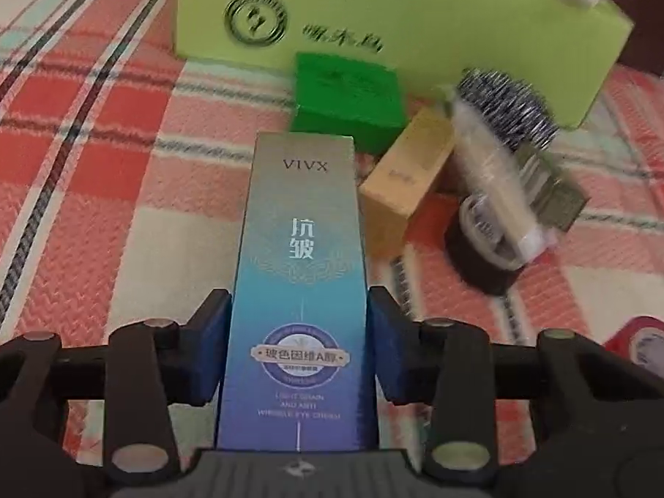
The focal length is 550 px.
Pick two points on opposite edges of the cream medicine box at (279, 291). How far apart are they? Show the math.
Physical span ~ 3.3 cm
Endpoints: (233, 290), (366, 293)
Apparent span = sqrt((366 - 233)**2 + (293 - 290)**2) = 133 px
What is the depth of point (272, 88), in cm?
30.7
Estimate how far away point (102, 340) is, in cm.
17.5
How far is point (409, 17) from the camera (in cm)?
29.2
